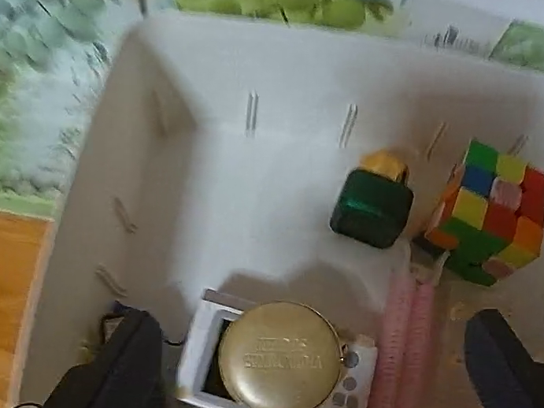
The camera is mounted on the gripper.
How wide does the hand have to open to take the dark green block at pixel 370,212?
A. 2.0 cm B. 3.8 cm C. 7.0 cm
B
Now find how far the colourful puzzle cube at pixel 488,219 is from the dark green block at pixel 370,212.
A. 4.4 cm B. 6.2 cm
B
